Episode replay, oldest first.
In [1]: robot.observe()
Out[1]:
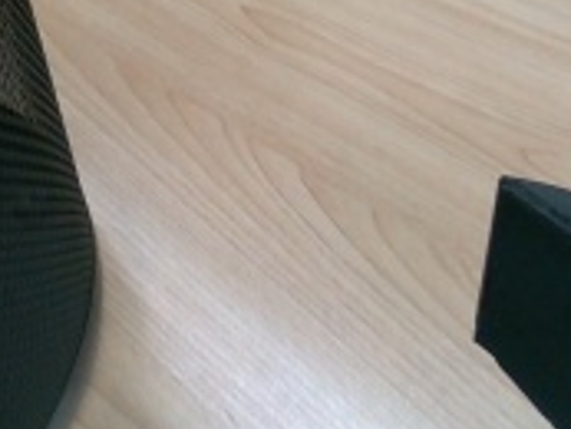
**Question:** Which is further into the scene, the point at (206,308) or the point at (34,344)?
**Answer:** The point at (206,308).

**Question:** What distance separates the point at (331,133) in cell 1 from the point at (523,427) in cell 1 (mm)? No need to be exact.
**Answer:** 113 mm.

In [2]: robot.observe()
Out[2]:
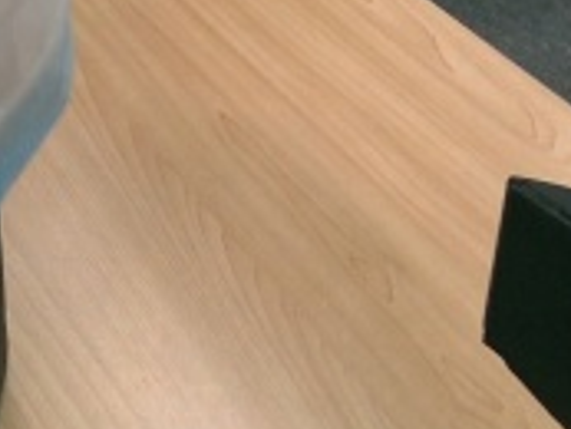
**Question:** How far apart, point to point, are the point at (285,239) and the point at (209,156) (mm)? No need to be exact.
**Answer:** 71 mm.

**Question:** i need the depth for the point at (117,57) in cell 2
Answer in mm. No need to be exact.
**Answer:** 472 mm.

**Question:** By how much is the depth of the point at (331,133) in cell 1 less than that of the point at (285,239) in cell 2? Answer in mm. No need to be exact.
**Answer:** 151 mm.

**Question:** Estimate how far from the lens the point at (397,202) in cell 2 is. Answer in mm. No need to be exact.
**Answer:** 452 mm.

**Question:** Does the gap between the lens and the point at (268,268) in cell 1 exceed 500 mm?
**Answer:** No.

